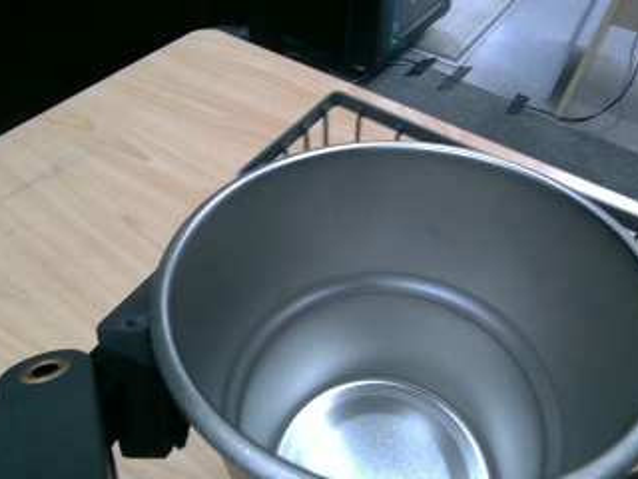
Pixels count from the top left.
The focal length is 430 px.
Operator: Depth estimate for the surface at [521, 52], please.
Robot: 1.743 m
Operator: From where this photo was taken, how far away is the surface at [276, 154]?
Robot: 0.237 m
Operator: What distance separates the surface at [52, 130] from the camera?
Robot: 0.405 m
